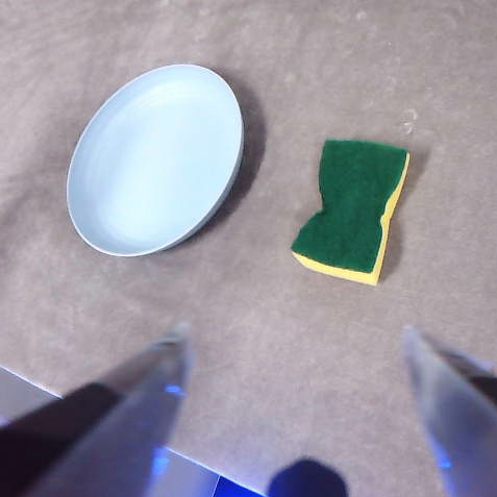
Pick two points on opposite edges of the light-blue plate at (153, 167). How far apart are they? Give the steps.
True size ≈ 19.8 cm
Edges: (97, 249), (214, 73)
Apparent size = √((214 - 97)² + (249 - 73)²) = 211 px
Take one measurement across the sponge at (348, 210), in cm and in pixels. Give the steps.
True size ≈ 10.2 cm
Edges: (332, 274), (367, 142)
Apparent size = √((367 - 332)² + (274 - 142)²) = 137 px
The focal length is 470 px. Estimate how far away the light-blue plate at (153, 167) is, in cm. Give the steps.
Distance = focal length · true size / apparent size = 470 · 19.8 / 211 = 44.1 cm
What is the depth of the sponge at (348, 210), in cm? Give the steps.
Distance = focal length · true size / apparent size = 470 · 10.2 / 137 = 35.0 cm
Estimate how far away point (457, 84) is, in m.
0.375
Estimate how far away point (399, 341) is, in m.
0.336
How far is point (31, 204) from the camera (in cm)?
53.3
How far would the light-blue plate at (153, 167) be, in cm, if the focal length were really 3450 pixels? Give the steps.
Distance = focal length · true size / apparent size = 3450 · 19.8 / 211 = 323.7 cm
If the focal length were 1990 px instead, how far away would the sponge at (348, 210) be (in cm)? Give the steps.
Distance = focal length · true size / apparent size = 1990 · 10.2 / 137 = 148.2 cm
